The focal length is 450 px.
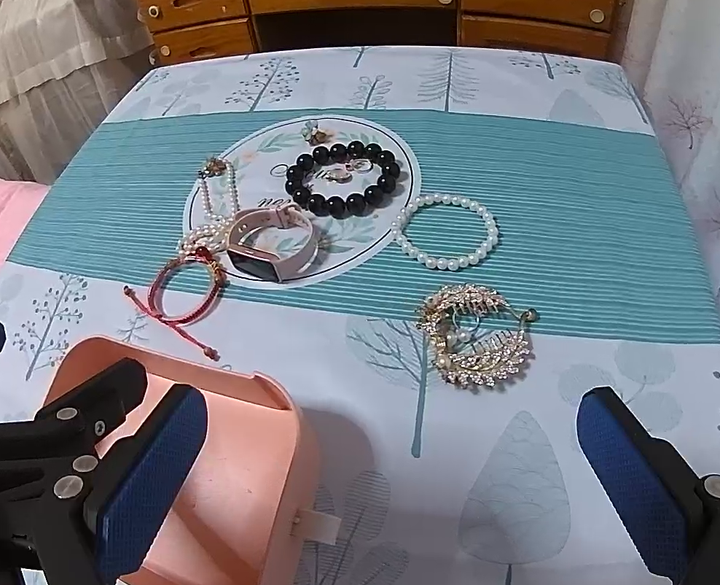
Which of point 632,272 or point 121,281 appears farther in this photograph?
point 121,281

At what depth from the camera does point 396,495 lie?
0.742ft

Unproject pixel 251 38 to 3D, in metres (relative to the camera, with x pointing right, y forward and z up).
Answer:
(-0.285, 0.979, 0.636)

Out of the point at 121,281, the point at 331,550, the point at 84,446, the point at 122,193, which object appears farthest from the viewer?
the point at 122,193

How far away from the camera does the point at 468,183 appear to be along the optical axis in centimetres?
34.7

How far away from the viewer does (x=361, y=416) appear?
10.03 inches

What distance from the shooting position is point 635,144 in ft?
1.164

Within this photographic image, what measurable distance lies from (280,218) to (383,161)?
0.099 meters

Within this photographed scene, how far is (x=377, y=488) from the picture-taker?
230mm

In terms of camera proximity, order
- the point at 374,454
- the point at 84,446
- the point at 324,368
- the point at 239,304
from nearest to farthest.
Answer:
the point at 84,446
the point at 374,454
the point at 324,368
the point at 239,304

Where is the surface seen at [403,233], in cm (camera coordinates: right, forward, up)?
(3.2, 32.4, 4.3)

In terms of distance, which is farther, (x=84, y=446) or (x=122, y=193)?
(x=122, y=193)

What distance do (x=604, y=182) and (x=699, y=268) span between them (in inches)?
4.36

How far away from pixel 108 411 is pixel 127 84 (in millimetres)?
1333

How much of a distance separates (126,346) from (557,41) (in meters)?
0.978

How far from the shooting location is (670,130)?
0.557m

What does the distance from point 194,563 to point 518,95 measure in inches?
19.23

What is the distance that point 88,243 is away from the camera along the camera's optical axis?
0.376m

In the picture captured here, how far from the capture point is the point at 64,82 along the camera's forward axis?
1.061m

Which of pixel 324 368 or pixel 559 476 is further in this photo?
pixel 324 368

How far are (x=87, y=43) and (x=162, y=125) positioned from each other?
2.824 feet

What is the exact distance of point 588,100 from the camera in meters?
0.400

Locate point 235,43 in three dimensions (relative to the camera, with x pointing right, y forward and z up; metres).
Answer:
(-0.336, 1.001, 0.639)
